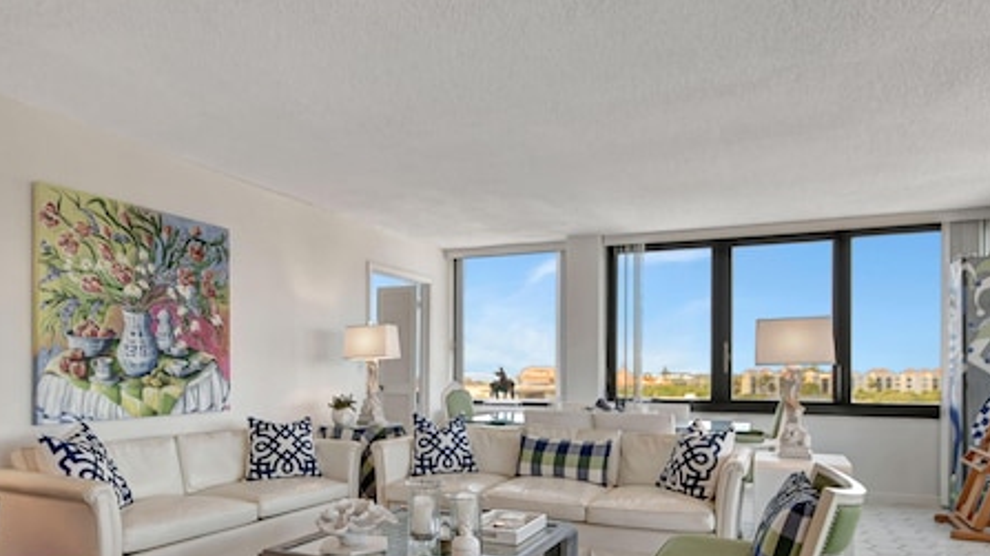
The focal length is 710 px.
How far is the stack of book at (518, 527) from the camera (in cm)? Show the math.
Edge pixels: (481, 519), (547, 526)
Actual span ≈ 28.6 cm
Apparent span = √((547 − 481)² + (526 − 519)²) = 66 px
Depth = focal length × actual span ÷ apparent span = 710 × 28.6 ÷ 66 = 307.7 cm
